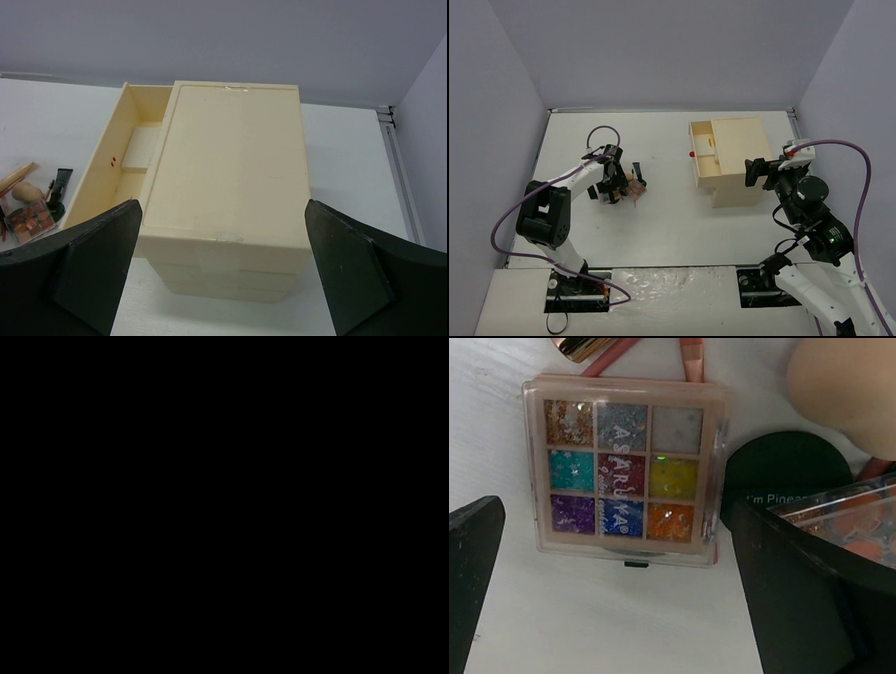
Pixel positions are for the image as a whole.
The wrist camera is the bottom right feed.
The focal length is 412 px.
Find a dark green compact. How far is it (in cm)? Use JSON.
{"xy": [780, 471], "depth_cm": 15.3}
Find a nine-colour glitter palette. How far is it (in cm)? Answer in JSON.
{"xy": [627, 471], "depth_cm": 15.3}
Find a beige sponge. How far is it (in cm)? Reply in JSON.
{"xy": [872, 396], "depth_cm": 11.3}
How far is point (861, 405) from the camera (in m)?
0.115
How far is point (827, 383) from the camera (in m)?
0.115
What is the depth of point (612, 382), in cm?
14.6
